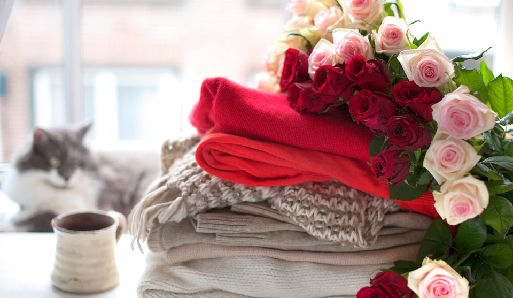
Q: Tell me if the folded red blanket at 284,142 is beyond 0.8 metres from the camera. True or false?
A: False
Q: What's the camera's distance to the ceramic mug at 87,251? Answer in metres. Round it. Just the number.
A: 0.66
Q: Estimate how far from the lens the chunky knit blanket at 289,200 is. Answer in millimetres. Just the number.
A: 614
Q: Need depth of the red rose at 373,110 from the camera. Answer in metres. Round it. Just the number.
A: 0.54
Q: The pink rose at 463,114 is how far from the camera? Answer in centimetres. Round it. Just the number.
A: 48
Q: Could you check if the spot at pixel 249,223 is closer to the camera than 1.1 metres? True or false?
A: True
